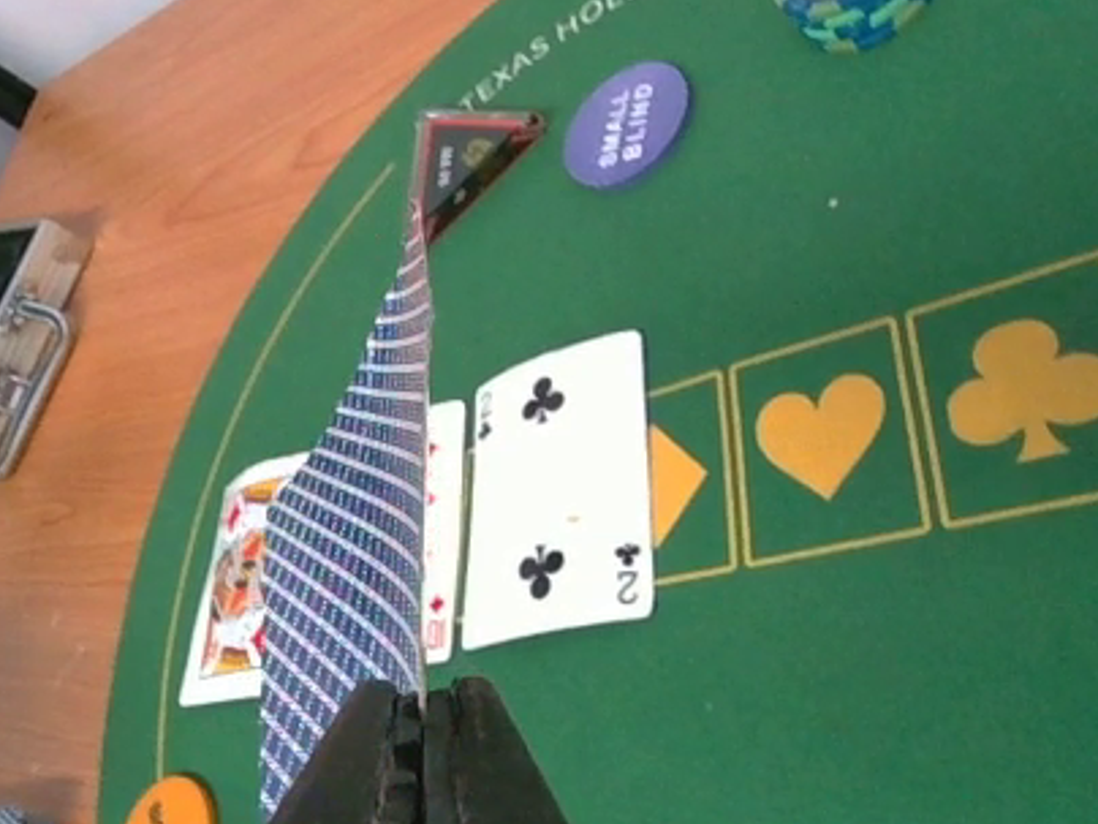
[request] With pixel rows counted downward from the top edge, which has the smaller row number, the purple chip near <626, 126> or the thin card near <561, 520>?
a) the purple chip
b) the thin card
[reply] a)
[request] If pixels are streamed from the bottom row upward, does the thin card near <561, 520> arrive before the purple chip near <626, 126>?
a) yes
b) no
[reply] a)
